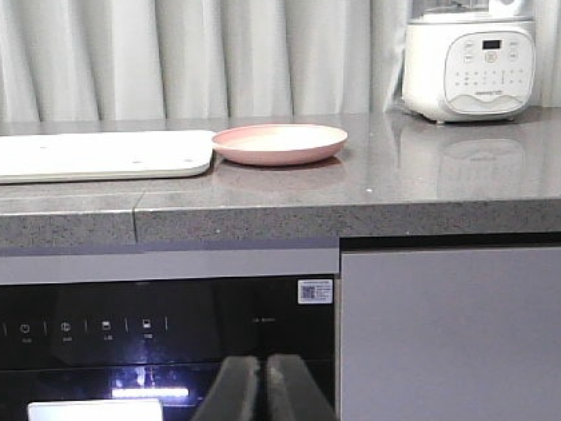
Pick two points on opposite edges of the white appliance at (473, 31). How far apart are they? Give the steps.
Actual size ≈ 21.0 cm
Edge pixels: (406, 31), (533, 31)
Size in the image = 533 − 406 = 127 px
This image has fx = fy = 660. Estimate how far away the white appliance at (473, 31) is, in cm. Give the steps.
Distance from the camera = focal length × actual size / size in the image = 660 × 21.0 / 127 = 109.1 cm
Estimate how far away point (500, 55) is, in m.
1.092
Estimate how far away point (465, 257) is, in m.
0.753
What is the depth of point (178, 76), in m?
1.333
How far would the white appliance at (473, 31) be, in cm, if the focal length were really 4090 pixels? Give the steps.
Distance from the camera = focal length × actual size / size in the image = 4090 × 21.0 / 127 = 676.3 cm
